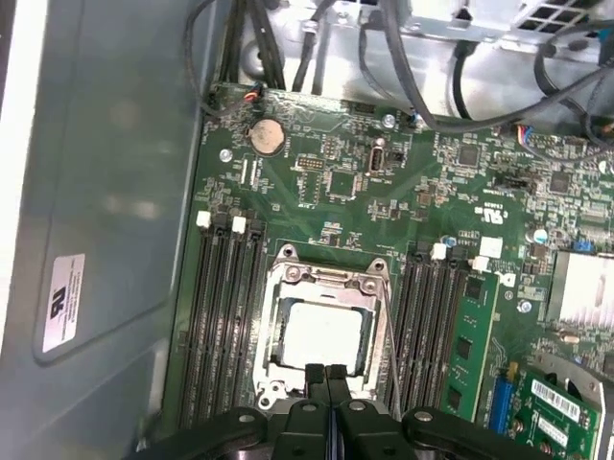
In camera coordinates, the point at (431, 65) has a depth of 24.2 centimetres.
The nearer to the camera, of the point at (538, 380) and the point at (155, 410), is the point at (538, 380).
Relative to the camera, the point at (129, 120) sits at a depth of 14.7 centimetres.
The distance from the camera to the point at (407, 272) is 22.8 centimetres.
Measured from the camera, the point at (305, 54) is 24.3 centimetres away.
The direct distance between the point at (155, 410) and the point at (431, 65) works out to 27.7 centimetres.
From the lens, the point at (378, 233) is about 23.2 centimetres away.
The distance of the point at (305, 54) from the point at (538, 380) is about 23.4 centimetres.
